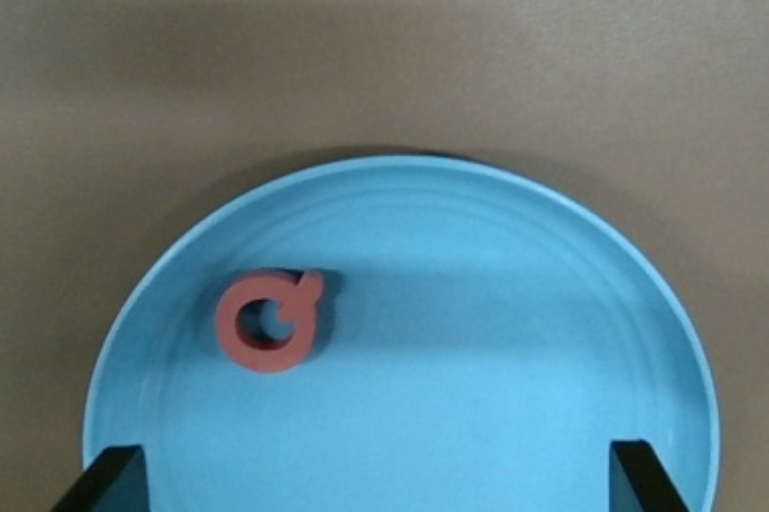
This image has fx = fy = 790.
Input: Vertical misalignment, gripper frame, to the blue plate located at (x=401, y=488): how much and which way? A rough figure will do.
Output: down: 6cm
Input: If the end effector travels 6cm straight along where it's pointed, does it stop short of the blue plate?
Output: yes
